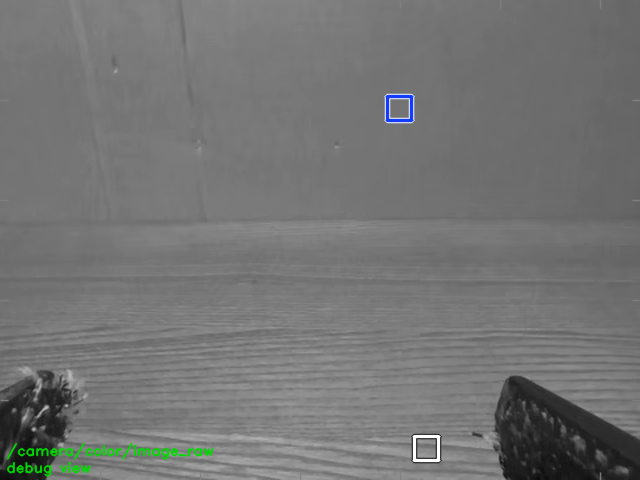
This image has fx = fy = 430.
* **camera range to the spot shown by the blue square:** 58.0 cm.
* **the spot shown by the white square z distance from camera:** 29.8 cm.
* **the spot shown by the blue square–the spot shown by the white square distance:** 42.4 cm.
